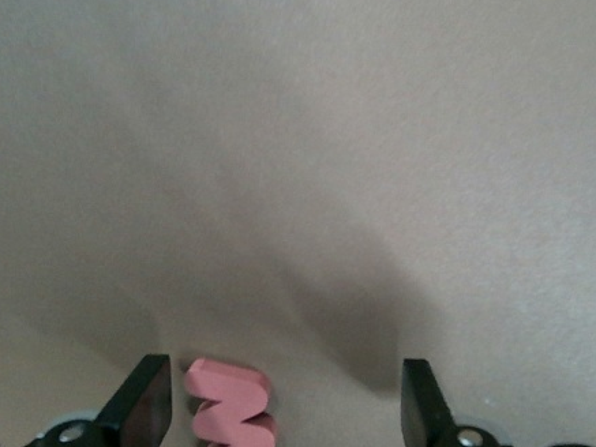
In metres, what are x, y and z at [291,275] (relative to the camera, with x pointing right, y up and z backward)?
(-0.002, -0.015, -0.158)

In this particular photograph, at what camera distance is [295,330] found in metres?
0.161

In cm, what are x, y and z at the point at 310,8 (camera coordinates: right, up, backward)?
(0.3, 6.0, -14.6)

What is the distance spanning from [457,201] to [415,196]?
0.040ft

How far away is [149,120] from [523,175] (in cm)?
10.9

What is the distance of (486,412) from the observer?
160 mm

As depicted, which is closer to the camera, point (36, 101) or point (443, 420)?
point (443, 420)

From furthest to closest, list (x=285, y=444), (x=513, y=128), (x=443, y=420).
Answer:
(x=285, y=444), (x=513, y=128), (x=443, y=420)

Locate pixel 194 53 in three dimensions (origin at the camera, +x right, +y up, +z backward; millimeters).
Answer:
(-30, 49, -150)

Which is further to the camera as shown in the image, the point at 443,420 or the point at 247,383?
the point at 247,383

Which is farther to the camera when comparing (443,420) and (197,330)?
(197,330)

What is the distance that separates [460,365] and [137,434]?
0.302 feet

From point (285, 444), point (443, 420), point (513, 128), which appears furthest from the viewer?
point (285, 444)

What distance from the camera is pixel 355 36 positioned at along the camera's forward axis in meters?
0.146

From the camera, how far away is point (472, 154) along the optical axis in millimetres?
148

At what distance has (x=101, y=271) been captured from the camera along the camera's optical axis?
0.163m

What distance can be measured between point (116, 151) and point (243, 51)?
0.157ft

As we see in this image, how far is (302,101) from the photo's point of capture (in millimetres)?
150

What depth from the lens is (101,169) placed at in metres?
0.158

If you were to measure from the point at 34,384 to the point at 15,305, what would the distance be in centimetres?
2.6

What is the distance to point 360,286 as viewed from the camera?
157 mm

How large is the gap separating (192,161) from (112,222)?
0.031 meters

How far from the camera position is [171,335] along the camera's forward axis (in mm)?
165
